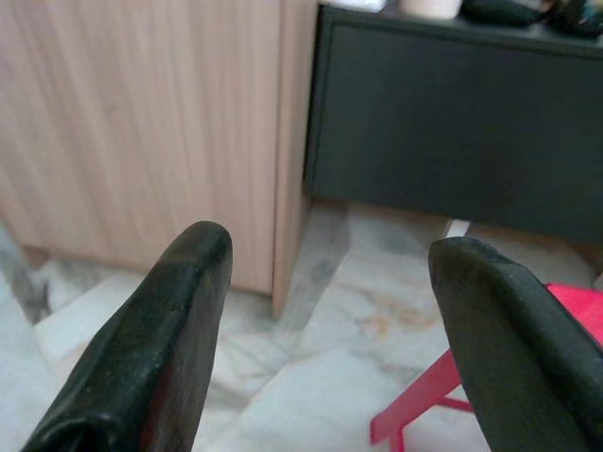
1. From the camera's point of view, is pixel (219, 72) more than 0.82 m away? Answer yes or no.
no
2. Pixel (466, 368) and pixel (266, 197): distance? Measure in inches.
20.9 in
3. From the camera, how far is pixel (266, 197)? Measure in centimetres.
60.1 cm
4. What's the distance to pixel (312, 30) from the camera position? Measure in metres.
0.571 m
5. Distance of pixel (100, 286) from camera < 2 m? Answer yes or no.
yes
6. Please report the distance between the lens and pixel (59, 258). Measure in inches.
34.7 in
